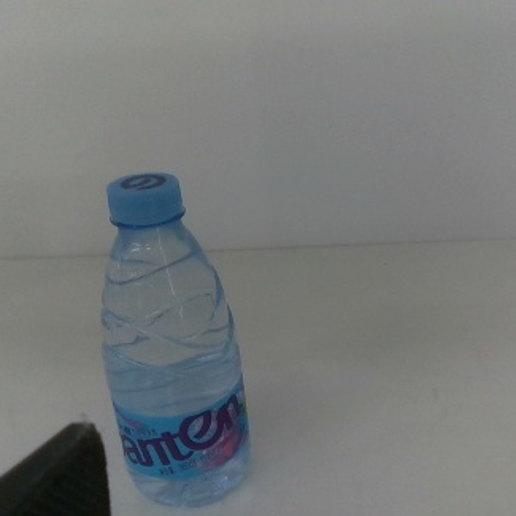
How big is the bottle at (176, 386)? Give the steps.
Real size ~ 16.6 cm
Edge pixels: (135, 175), (200, 503)
Apparent size = sqrt((200 - 135)**2 + (503 - 175)**2) = 334 px
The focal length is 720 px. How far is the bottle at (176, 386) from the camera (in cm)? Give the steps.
Depth = focal length * real size / apparent size = 720 * 16.6 / 334 = 35.8 cm
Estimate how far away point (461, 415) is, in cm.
42.3
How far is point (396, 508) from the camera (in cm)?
35.6
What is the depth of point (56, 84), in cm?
59.6
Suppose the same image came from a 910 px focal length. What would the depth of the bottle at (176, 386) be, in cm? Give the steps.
Depth = focal length * real size / apparent size = 910 * 16.6 / 334 = 45.2 cm
